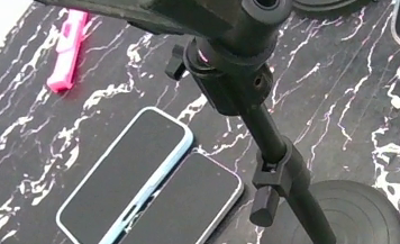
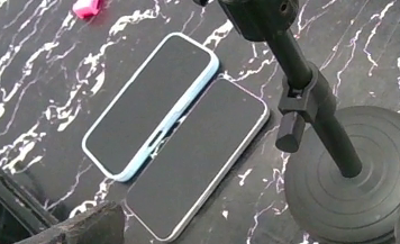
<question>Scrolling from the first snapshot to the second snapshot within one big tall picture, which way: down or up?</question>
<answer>Down</answer>
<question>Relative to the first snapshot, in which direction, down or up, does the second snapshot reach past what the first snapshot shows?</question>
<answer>Down</answer>
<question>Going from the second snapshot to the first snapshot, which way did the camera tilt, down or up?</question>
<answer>Up</answer>
